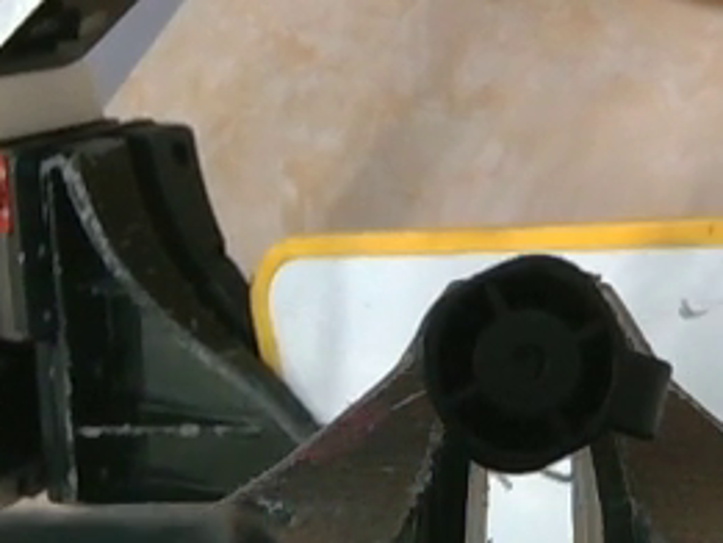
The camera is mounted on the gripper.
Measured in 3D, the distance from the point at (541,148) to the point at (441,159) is 2.1 inches.
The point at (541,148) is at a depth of 17.9 inches.
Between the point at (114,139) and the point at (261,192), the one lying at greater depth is the point at (261,192).
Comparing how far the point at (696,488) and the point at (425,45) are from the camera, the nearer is the point at (696,488).
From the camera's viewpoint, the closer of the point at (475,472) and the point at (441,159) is the point at (475,472).
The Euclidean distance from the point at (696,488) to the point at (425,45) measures 18.3 inches.
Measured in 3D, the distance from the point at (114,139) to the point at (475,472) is 9.3 inches.
